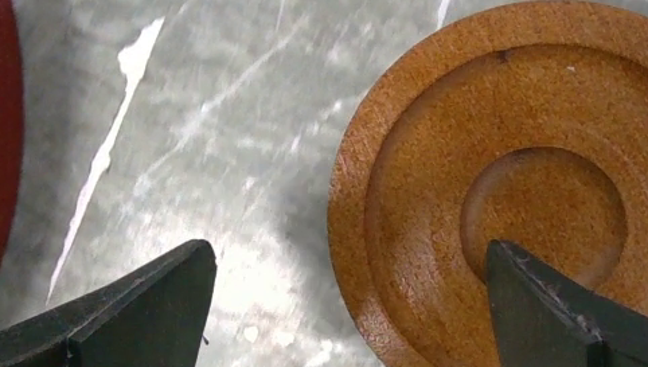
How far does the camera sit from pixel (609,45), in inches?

5.1

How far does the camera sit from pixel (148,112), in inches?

7.3

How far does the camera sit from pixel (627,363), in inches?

2.6

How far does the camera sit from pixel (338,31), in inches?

6.4

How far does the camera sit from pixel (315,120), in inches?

6.6

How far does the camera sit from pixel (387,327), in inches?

6.1

